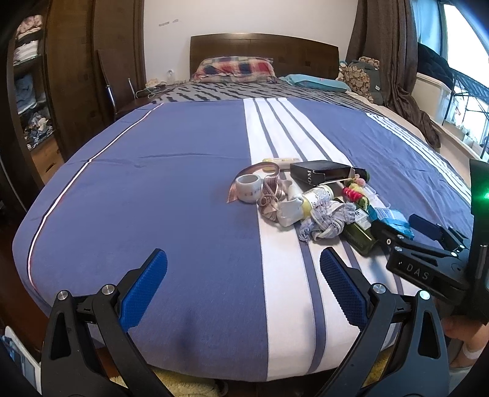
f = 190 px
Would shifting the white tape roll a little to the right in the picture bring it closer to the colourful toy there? Yes
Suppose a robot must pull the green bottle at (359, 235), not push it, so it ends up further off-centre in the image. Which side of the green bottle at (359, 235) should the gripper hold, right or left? Right
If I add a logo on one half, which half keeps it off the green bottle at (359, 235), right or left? Left
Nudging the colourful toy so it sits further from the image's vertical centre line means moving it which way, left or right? Right
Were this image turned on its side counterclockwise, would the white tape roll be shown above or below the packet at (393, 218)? Below
